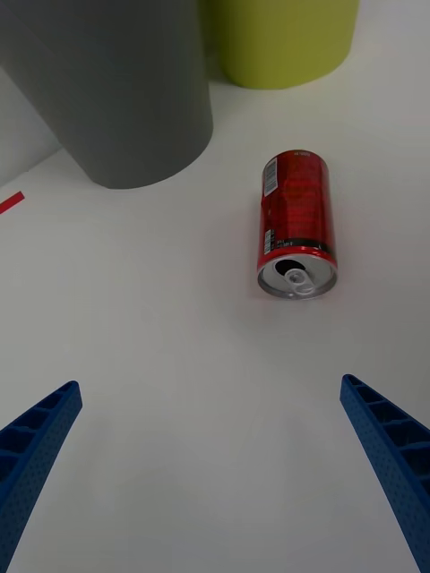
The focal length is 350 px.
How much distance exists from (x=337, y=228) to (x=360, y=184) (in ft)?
0.169

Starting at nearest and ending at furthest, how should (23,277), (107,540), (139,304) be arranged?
(107,540), (139,304), (23,277)

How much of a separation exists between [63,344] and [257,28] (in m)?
0.348

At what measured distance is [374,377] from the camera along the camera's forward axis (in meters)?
0.212

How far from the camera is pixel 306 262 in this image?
22.2cm

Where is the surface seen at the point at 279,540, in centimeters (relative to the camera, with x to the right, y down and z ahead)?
(3.4, 13.1, 18.1)

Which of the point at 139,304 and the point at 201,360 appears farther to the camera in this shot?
the point at 139,304

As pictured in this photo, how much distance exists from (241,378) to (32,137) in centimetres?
38.4

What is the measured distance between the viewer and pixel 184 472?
8.17 inches

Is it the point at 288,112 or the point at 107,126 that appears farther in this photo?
the point at 288,112

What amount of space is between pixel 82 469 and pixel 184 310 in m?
0.125

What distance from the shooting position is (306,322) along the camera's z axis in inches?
9.48

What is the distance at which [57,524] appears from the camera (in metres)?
0.209

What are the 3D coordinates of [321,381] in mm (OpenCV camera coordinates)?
(67, 58, 217)

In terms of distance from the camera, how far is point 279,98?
15.18 inches

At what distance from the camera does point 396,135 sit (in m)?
0.316

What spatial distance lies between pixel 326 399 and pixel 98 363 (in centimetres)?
16.2

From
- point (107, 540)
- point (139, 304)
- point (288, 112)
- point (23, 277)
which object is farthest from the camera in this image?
point (288, 112)

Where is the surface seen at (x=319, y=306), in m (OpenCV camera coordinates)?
(0.074, 0.013, 0.245)

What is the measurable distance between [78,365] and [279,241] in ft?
0.571

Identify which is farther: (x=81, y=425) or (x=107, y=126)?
(x=107, y=126)

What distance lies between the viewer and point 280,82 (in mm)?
385

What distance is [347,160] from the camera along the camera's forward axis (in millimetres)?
315
